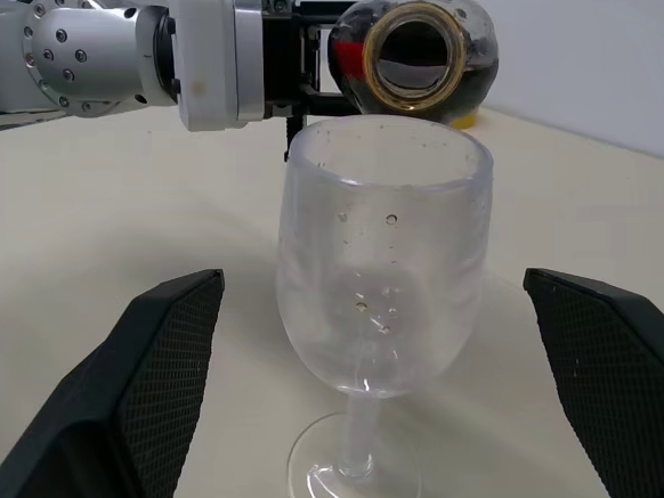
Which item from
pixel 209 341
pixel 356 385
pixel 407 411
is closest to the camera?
pixel 209 341

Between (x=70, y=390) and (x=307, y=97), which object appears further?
(x=307, y=97)

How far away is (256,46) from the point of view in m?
0.191

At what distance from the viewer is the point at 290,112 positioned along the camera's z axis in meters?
0.216

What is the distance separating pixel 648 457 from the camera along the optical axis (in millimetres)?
66

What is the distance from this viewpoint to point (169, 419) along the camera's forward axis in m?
0.071

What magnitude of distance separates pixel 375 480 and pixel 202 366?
190mm

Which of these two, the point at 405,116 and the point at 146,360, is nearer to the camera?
the point at 146,360

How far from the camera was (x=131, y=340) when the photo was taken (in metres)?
0.067

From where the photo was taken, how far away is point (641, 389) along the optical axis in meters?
0.067

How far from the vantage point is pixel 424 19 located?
16.0 cm

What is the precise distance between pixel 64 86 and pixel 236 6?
10.8 cm

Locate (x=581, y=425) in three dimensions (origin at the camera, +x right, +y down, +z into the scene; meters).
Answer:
(0.045, 0.032, 0.083)

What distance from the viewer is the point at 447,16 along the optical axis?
0.159 metres

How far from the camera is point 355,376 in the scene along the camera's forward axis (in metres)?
0.162

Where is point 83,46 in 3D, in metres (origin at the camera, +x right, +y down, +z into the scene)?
(-0.122, -0.100, 0.218)

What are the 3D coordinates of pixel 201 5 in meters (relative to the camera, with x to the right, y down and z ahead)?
(-0.053, -0.099, 0.180)

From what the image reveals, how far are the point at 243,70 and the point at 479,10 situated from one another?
98 millimetres

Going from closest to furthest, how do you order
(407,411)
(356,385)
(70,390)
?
(70,390) < (356,385) < (407,411)

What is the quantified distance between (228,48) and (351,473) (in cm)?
22.0

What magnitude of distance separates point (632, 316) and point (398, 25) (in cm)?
13.1

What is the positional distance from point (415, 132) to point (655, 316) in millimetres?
104

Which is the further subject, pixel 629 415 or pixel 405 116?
pixel 405 116
